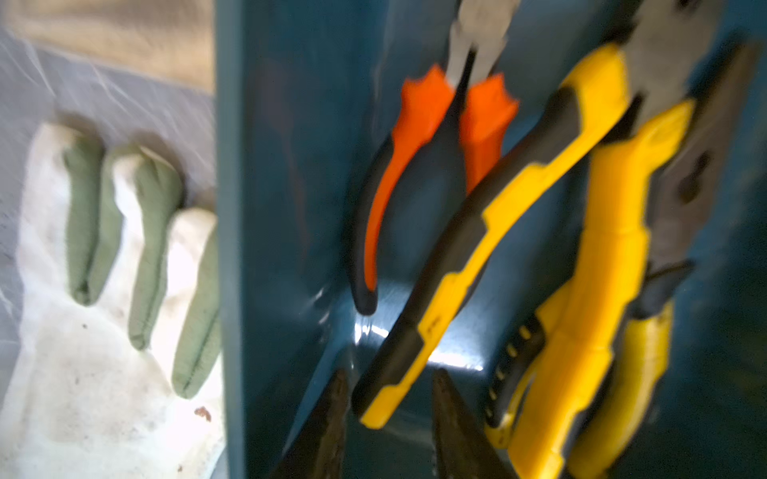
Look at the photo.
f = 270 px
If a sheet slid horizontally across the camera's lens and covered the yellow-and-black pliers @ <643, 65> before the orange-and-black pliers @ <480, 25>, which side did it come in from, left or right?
right
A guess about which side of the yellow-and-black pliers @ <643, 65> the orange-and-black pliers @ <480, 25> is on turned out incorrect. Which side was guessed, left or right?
right
